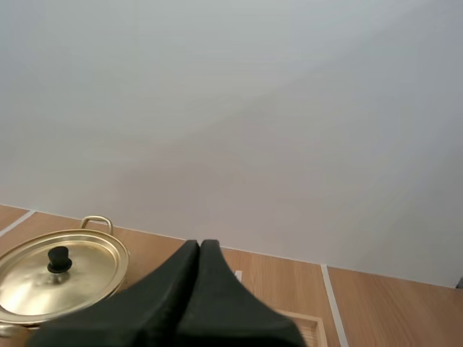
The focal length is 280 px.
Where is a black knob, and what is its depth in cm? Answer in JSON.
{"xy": [60, 263], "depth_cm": 35.6}
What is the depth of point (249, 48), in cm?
42.1
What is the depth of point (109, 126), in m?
0.497
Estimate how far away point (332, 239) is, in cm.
53.2
